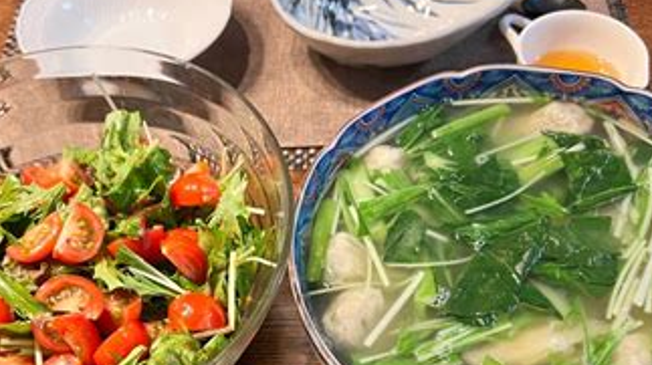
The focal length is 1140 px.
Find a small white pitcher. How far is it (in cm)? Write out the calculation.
Pixel: (580, 39)
Edges: (499, 23), (648, 57)
Size in pixels = sqrt((648 - 499)^2 + (57 - 23)^2) = 153 px
Physical size ≈ 8.8 cm
Depth = focal length * physical size / size in pixels = 1140 * 8.8 / 153 = 65.6 cm
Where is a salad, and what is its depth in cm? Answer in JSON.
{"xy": [71, 293], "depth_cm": 54.0}
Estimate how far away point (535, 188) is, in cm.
57.4
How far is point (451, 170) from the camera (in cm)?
57.9
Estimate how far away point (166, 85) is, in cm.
61.2
